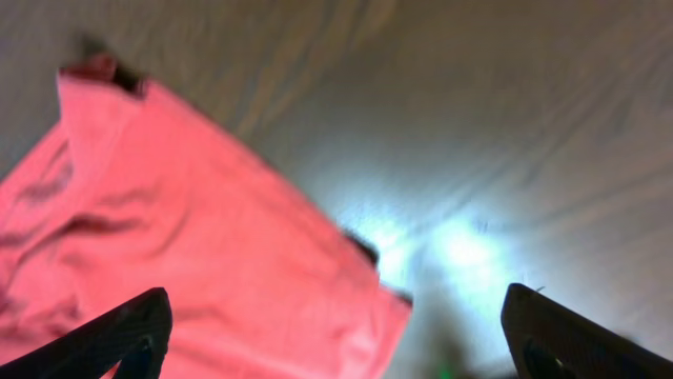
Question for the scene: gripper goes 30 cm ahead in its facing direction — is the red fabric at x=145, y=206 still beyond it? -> nope
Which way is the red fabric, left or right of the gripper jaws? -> left
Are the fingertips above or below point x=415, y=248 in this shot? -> below
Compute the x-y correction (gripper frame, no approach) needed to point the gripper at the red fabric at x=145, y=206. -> left: 19.1 cm; down: 8.8 cm
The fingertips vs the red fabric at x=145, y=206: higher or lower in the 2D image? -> lower
